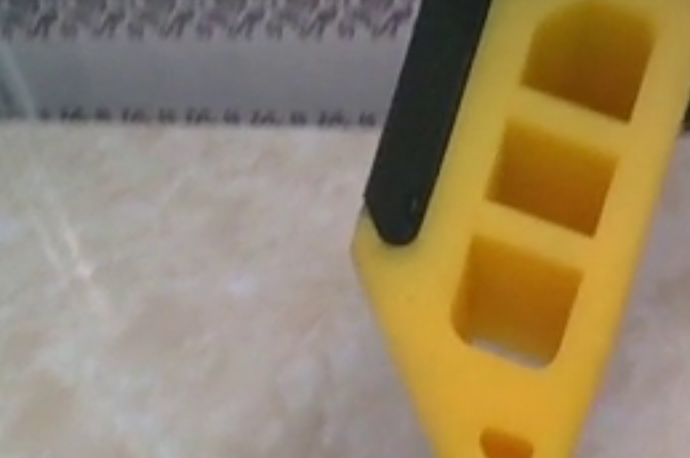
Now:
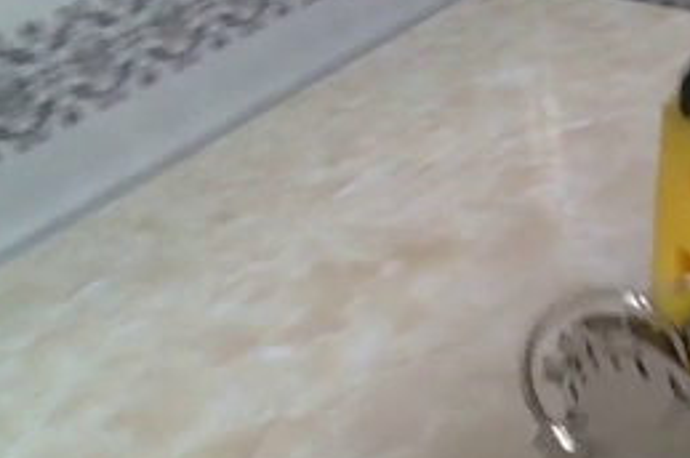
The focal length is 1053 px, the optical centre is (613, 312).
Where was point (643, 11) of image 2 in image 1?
[137, 133]
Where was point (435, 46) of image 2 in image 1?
out of view
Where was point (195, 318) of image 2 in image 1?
out of view
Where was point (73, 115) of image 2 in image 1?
out of view
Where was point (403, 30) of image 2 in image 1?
out of view
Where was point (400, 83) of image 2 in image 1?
out of view
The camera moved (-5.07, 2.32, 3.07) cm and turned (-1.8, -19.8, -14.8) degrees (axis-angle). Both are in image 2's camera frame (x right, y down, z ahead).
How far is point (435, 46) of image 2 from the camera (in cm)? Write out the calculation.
Match in image 1: out of view, so can't triangulate
Depth ≈ 79.5 cm
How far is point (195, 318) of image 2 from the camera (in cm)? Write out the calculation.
Match in image 1: out of view, so can't triangulate
Depth ≈ 55.4 cm
